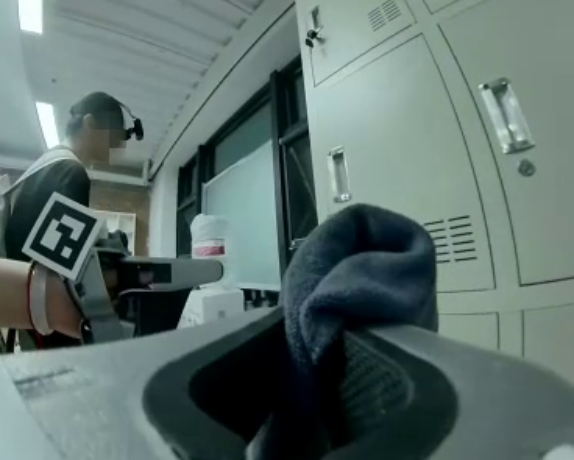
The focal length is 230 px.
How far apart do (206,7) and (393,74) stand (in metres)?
1.999

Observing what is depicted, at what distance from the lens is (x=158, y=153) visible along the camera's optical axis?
12.360 feet

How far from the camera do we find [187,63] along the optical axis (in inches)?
77.05

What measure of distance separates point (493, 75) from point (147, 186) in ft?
17.067

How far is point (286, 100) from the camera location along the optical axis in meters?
1.826

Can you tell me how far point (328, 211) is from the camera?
1.499 feet

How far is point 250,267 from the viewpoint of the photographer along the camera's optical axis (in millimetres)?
2211

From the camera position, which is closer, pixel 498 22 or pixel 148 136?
pixel 498 22

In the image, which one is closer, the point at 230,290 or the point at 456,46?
the point at 456,46

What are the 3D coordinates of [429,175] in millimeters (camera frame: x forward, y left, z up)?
(306, -211, 76)

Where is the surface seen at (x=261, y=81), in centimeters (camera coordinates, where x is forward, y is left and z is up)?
(195.0, 26.6, 138.4)

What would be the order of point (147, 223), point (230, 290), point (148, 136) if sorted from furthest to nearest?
point (147, 223)
point (148, 136)
point (230, 290)

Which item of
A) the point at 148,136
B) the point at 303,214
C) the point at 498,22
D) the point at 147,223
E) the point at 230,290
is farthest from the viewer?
the point at 147,223

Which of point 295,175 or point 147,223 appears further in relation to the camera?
point 147,223

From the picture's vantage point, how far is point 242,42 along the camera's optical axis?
1642mm

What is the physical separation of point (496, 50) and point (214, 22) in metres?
2.207

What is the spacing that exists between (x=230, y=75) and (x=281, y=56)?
537 millimetres

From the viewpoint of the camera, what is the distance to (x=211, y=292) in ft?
4.728

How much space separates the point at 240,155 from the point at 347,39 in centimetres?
222.2

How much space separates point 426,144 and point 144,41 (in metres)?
2.558

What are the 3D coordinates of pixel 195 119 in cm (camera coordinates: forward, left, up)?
(253.3, 111.3, 128.4)

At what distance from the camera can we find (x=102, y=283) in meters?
0.175

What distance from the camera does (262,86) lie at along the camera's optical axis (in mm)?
2015
